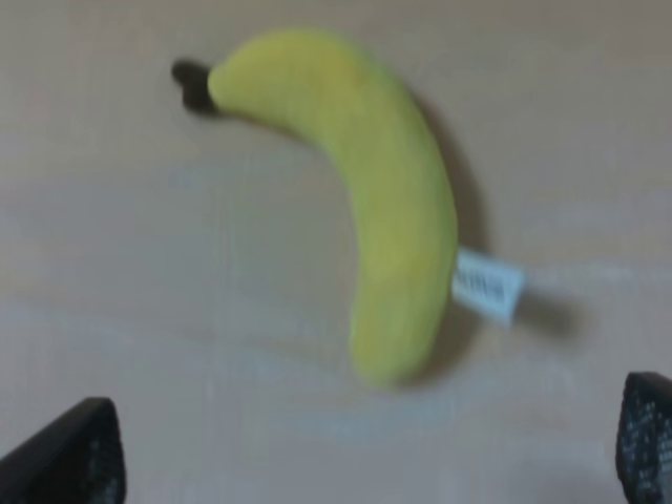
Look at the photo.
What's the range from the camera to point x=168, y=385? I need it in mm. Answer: ~327 millimetres
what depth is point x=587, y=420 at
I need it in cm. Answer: ~30.9 centimetres
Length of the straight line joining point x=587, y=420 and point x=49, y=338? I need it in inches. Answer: ~10.7 inches
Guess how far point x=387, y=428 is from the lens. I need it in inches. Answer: ~12.5 inches
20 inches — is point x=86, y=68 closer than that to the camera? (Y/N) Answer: Y
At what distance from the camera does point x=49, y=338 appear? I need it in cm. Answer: ~33.4 centimetres
